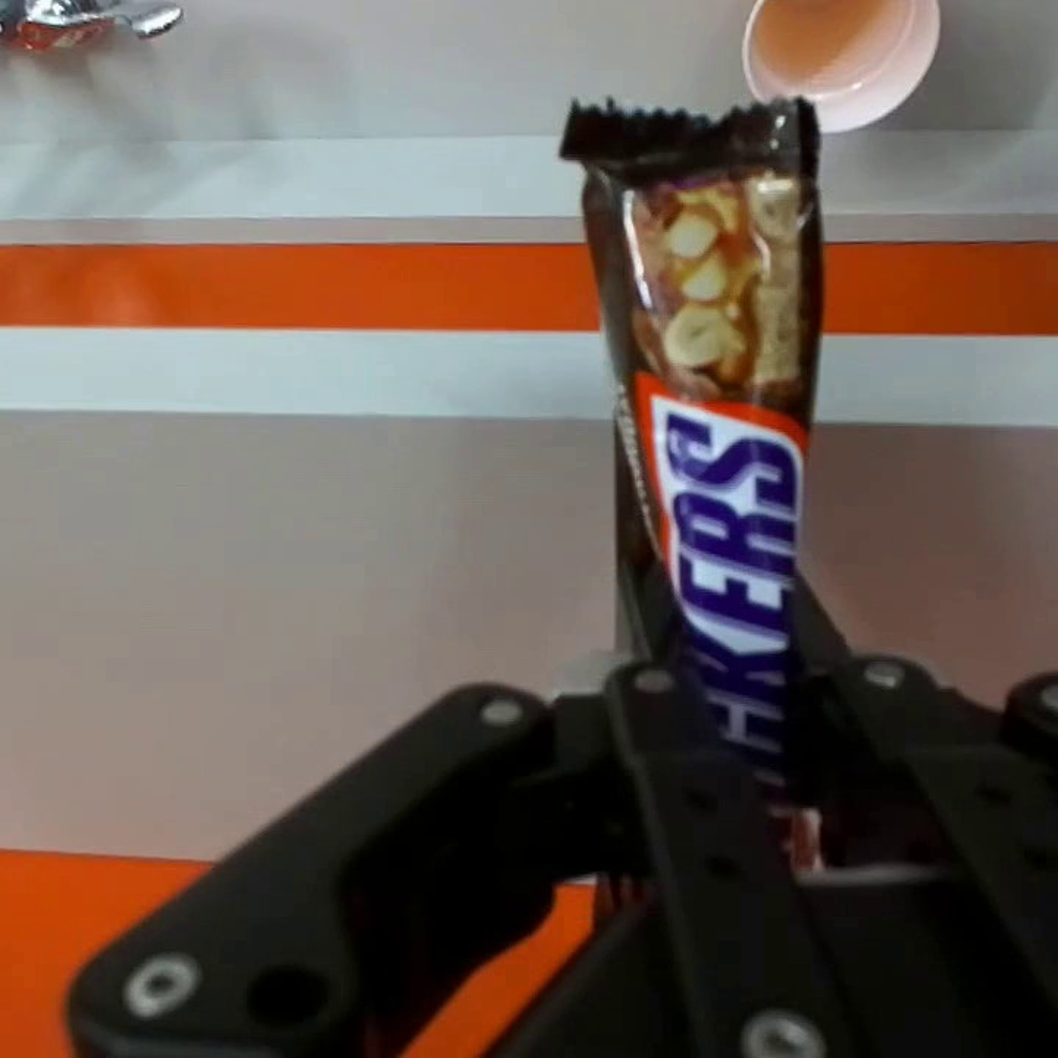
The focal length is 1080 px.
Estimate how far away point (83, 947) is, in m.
0.34
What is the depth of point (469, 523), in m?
0.22
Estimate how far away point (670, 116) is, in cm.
13.7
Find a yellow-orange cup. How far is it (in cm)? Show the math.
Position in the image: (902, 66)
Edge pixels: (744, 66), (929, 66)
Apparent size = 929 - 744 = 185 px
True size ≈ 9.1 cm
Depth = focal length * true size / apparent size = 1080 * 9.1 / 185 = 53.1 cm
